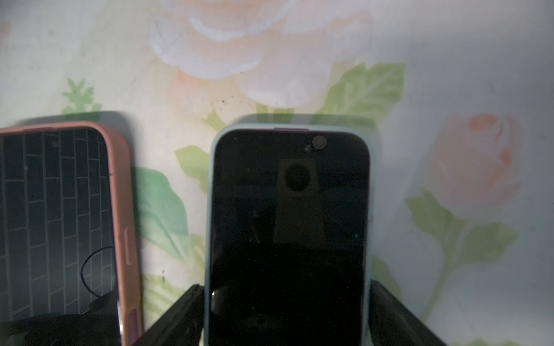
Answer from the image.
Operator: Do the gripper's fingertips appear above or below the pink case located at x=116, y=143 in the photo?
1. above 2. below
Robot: 2. below
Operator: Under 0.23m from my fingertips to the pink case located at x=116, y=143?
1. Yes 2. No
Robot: 1. Yes
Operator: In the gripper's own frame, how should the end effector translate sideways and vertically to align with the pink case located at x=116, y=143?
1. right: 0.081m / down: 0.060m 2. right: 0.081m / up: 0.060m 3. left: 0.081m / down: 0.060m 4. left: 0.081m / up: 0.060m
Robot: 4. left: 0.081m / up: 0.060m
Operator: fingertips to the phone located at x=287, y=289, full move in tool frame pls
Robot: Right: 0.003m / up: 0.009m / back: 0.006m
